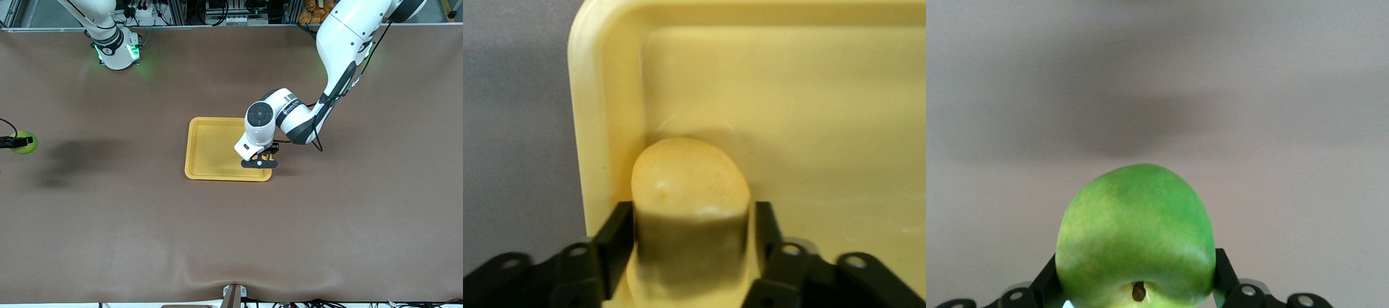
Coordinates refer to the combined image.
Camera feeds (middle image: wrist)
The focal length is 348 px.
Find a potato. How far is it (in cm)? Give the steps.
Location: (692, 184)
Endpoints: (686, 138), (699, 293)
Size in the image = √((699 − 686)² + (293 − 138)²) = 156 px
True size ≈ 6.9 cm
Distance from the camera = focal length × true size / size in the image = 348 × 6.9 / 156 = 15.4 cm
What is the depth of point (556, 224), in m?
0.208
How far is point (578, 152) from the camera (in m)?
0.174
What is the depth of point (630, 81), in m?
0.181
